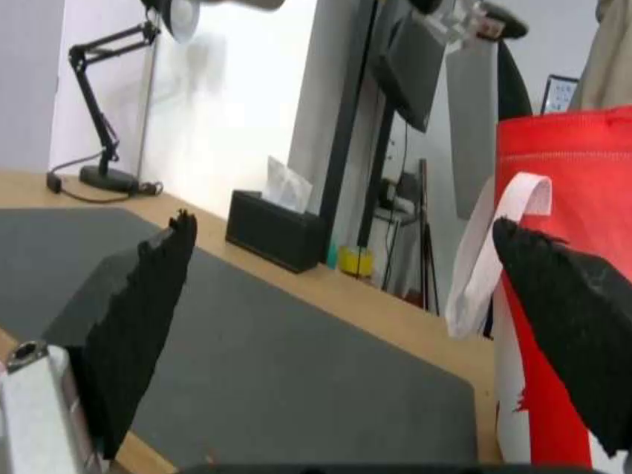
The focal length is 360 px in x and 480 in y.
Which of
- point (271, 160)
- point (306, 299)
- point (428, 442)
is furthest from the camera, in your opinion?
point (271, 160)

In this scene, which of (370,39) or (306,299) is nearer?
(306,299)

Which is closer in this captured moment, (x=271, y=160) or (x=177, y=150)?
(x=271, y=160)

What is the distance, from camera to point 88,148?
1.24 m

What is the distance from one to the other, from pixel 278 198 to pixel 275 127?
0.20 meters

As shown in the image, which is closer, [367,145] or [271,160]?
[271,160]

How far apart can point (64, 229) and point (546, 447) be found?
0.69m

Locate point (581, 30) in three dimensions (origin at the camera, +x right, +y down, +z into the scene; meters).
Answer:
(1.885, -1.099, 2.499)

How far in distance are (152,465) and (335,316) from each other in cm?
36.2

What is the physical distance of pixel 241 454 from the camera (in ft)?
1.07

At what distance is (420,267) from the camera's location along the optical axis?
2945 millimetres

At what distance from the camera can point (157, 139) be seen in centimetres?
116.7

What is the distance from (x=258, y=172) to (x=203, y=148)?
204 millimetres

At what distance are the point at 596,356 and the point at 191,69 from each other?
1.17 m

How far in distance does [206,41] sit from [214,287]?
2.368 ft

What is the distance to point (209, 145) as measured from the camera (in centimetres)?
108.6

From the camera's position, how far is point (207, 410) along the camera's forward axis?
35.7 cm

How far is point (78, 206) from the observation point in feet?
2.57

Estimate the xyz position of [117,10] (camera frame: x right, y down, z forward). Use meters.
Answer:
(-0.643, -0.553, 1.150)

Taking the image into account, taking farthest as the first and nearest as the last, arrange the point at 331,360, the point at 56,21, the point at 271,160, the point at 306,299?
1. the point at 56,21
2. the point at 271,160
3. the point at 306,299
4. the point at 331,360

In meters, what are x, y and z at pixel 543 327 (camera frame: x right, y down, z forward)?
(0.067, 0.020, 0.106)

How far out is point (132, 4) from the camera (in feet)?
3.69

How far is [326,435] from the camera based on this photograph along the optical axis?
1.237 feet
